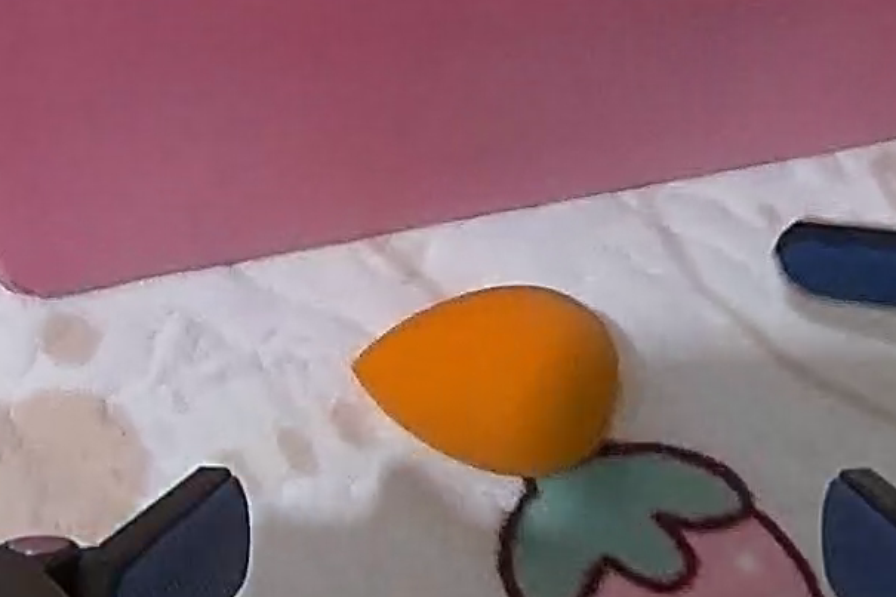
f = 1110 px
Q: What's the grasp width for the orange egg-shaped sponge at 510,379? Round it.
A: 4 centimetres
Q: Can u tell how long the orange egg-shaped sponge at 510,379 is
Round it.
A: 5 centimetres
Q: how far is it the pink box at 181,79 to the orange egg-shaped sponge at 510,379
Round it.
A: 9 centimetres
